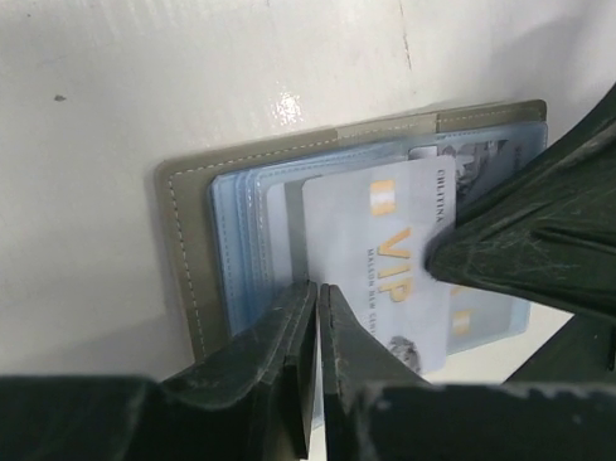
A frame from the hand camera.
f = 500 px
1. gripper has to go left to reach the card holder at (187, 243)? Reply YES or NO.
YES.
